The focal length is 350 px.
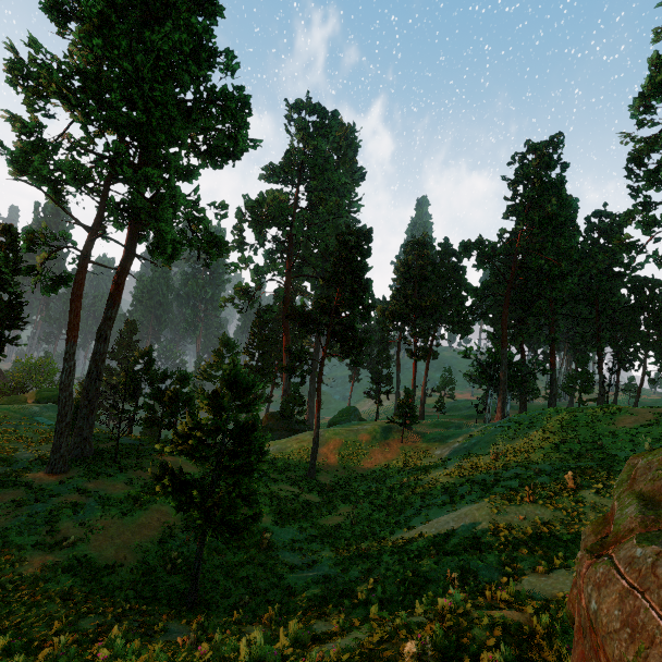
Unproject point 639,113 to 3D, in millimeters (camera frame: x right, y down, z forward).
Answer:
(24474, -17217, 27943)

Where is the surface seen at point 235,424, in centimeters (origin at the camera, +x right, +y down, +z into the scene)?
(-385, 376, 1402)

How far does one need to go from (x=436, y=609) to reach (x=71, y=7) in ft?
112

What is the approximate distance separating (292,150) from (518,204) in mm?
40929

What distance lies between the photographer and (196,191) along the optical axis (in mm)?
26978

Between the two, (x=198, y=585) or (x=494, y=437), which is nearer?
(x=198, y=585)

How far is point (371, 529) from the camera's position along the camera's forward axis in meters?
20.0

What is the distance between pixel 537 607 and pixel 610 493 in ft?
32.8

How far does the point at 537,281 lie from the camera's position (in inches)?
1870

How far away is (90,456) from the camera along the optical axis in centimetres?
2338

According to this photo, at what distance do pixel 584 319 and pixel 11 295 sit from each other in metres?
71.7

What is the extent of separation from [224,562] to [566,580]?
528 inches

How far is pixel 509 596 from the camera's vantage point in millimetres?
8909

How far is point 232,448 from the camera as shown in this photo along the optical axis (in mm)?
14149

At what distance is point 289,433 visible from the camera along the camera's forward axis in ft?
169

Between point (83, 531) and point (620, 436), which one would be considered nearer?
point (83, 531)

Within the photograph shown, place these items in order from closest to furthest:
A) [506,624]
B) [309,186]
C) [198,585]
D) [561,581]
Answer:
[506,624] < [561,581] < [198,585] < [309,186]

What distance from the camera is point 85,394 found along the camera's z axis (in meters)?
23.5

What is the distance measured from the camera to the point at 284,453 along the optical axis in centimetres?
3735

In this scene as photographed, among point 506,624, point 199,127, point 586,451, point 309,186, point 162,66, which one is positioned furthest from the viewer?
point 309,186

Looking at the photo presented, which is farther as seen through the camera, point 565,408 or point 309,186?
point 309,186

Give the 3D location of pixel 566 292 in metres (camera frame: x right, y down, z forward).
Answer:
(35.46, -5.80, 52.69)

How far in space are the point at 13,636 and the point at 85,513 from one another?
291 inches
